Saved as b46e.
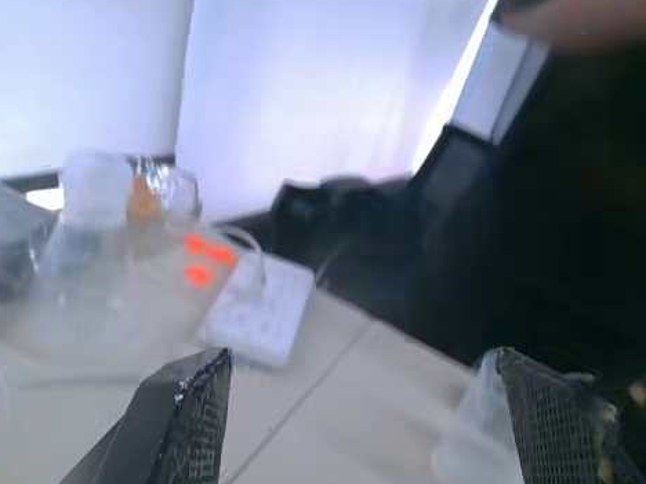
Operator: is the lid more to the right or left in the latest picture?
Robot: Left
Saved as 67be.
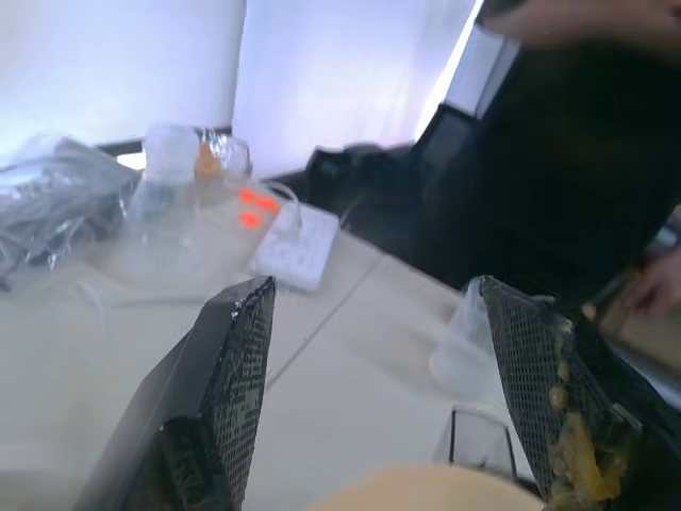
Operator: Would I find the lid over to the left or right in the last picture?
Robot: Left
